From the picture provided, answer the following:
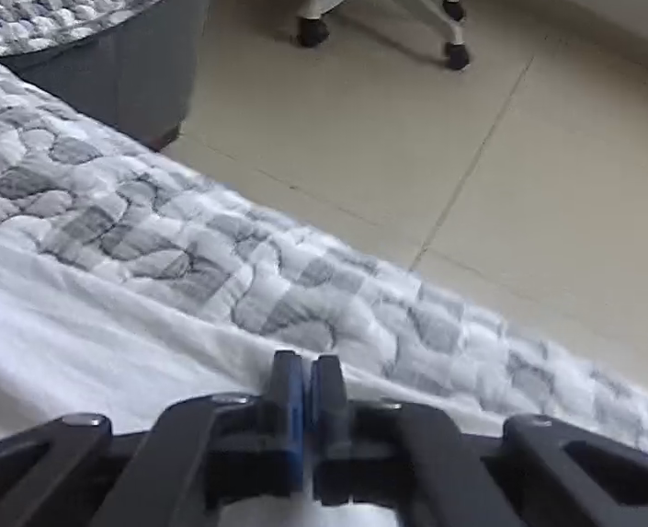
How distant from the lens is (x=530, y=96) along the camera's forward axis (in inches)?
55.79

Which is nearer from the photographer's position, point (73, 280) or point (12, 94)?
point (73, 280)

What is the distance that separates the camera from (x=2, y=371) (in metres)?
0.14

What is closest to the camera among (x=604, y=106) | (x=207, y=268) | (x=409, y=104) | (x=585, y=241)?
(x=207, y=268)

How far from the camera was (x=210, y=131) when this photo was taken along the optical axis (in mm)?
1021

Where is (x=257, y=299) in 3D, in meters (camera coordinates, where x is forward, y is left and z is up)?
(0.192, 0.019, -0.010)

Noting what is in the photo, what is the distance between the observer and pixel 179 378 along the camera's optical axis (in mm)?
159

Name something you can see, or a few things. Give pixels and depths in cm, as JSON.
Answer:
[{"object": "tiled floor", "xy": [626, 192], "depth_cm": 120.4}]

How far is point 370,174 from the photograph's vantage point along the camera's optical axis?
1.04 metres

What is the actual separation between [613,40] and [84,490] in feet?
6.78

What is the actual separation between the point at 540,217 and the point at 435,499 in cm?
105.2

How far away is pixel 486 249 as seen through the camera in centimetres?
96.4

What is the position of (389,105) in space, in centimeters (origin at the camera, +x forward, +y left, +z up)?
(122.1, -12.0, 28.7)

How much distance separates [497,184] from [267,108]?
402 mm

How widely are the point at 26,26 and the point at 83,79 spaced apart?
202mm

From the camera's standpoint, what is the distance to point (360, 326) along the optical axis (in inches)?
7.59

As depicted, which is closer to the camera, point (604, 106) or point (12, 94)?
point (12, 94)

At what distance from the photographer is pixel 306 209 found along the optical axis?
3.064 feet
